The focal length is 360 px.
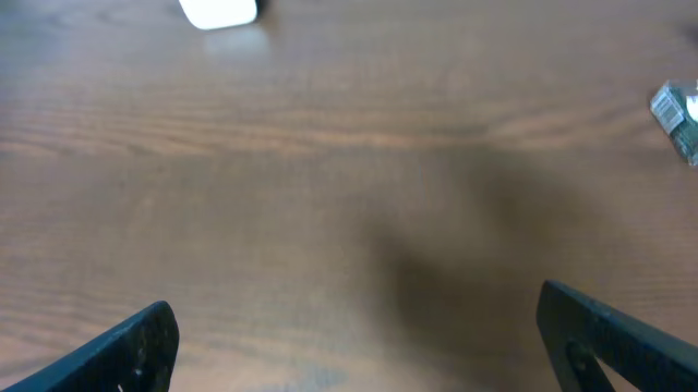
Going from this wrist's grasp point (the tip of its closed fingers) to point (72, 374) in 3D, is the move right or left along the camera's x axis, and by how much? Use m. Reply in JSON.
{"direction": "left", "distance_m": 0.048}

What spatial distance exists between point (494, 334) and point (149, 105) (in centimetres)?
39.7

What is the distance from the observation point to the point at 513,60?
346 millimetres

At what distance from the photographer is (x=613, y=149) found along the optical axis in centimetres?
28.2

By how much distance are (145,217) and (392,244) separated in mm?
216

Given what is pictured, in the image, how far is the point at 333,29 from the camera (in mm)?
409

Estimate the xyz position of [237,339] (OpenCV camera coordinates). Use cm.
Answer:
(-7.6, 10.2, 24.7)

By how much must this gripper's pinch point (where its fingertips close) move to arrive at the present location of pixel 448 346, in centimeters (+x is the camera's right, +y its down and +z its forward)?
(6.6, 6.3, 13.2)

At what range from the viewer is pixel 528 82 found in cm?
32.9

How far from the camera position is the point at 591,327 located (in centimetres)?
7.4

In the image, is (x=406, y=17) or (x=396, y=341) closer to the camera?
(x=396, y=341)

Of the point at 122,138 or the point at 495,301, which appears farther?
the point at 122,138

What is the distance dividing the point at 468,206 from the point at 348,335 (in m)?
0.13

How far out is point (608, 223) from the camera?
0.828ft

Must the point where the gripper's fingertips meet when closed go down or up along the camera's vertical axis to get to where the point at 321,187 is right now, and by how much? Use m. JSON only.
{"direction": "up", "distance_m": 0.040}

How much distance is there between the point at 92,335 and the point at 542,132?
0.39m

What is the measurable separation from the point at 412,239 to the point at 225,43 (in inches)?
13.08

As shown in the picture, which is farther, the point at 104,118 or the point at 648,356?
the point at 104,118

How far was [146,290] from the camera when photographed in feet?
0.90

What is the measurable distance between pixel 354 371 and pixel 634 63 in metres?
0.36

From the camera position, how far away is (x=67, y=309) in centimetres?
27.5

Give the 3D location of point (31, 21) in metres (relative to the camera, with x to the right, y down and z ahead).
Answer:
(-0.465, -0.256, 0.519)

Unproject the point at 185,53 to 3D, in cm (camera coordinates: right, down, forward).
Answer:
(-19.3, -17.0, 42.5)

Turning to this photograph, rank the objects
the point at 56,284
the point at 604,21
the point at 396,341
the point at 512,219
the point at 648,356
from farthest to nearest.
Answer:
the point at 604,21 > the point at 56,284 > the point at 512,219 > the point at 396,341 > the point at 648,356

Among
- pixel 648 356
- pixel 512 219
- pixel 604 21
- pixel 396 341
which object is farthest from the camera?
pixel 604 21

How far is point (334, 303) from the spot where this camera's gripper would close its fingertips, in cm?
16.2

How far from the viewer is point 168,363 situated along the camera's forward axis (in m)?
0.09
